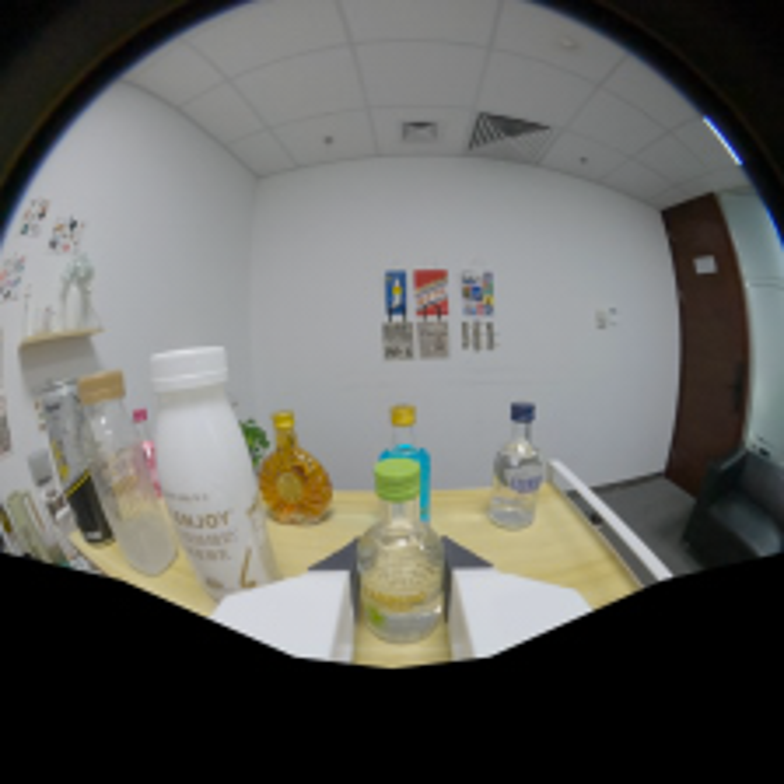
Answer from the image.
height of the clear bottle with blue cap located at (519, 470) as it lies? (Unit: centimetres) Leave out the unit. 9.6
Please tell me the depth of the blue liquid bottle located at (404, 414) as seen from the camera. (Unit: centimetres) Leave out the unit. 21.2
